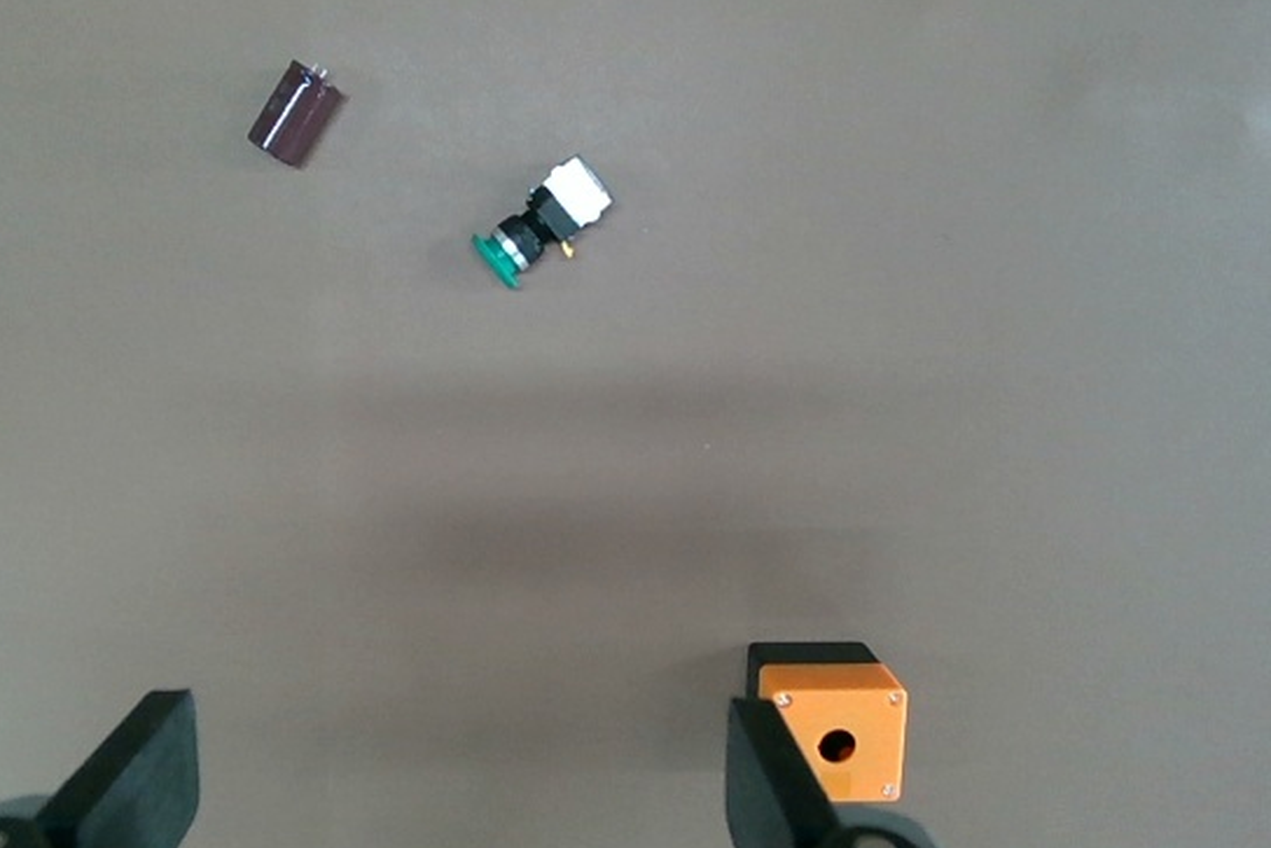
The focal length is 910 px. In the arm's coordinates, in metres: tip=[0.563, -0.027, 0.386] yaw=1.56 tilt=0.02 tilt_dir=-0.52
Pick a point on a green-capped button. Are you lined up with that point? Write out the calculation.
Green-capped button: pixel (536, 232)
Spot straight below the gripper: (511, 399)
Error right in the image ≈ 0.016 m
Error up in the image ≈ 0.099 m
Image right, in the arm's axes = (cos(yaw), sin(yaw)) = (cos(1.56), sin(1.56)) = (0.011, 1.000)
Image up, in the arm's axes = (-sin(yaw), cos(yaw)) = (-1.000, 0.011)
Move = error right × image right + error up × image up = 0.016 × (0.011, 1.000) + 0.099 × (-1.000, 0.011) = (-0.099, 0.017) m
Goal = tip + move = (0.563, -0.027) + (-0.099, 0.017) = (0.464, -0.010) m
Length of the move = √((-0.099)² + 0.017²) = 0.100 m
Lined up (within 0.02 m)? 0.100 ≥ 0.02, so no
